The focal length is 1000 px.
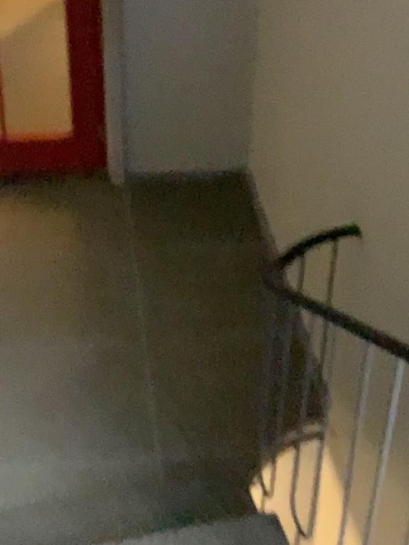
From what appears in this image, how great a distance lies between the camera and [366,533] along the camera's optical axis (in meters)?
3.41

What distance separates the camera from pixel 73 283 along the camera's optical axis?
4692 mm

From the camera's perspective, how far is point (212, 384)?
415cm

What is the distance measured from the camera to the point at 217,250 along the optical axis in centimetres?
491

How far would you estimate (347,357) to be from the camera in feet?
11.4

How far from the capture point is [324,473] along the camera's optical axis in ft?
11.6

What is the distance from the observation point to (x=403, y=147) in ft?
9.66

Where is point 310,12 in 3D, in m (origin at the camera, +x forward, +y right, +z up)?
(3.88, 0.41, 1.01)

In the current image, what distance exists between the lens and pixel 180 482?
3.62 metres

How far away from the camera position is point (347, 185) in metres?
3.55
